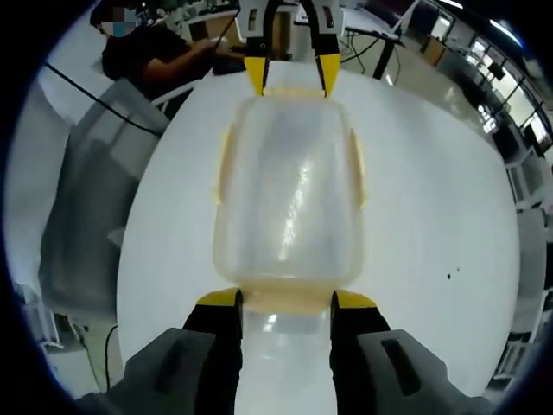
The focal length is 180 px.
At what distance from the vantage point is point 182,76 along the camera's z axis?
17.41 inches

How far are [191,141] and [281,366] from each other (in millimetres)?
385

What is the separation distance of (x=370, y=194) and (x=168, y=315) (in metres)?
0.352

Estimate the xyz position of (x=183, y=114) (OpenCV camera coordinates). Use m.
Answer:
(-0.214, -0.204, 0.310)

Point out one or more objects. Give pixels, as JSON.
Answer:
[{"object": "grey chair", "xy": [86, 200]}, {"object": "clear plastic food container", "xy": [289, 200]}]

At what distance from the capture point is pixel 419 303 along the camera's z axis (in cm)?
20.0

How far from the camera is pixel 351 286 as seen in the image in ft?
0.699

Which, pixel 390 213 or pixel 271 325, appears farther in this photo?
pixel 390 213

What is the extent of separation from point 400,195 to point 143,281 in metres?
0.434

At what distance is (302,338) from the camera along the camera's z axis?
193 millimetres

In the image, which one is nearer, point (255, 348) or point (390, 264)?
point (255, 348)

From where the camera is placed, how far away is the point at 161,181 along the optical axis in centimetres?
26.0

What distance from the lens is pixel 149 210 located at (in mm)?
244

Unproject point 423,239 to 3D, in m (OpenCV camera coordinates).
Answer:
(0.227, 0.047, 0.231)

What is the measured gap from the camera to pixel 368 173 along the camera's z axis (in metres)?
0.265

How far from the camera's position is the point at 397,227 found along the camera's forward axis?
238mm

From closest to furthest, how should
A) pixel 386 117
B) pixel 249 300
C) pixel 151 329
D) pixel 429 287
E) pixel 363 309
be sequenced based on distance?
pixel 363 309 < pixel 249 300 < pixel 151 329 < pixel 429 287 < pixel 386 117

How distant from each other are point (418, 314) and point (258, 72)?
0.382 metres
